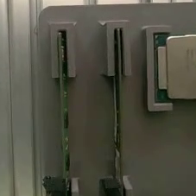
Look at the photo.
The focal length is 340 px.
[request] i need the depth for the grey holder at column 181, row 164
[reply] Around 25.6 centimeters.
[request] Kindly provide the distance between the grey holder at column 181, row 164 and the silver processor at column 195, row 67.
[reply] Around 7.2 centimeters.
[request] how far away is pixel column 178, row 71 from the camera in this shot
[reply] Around 23.4 centimeters.
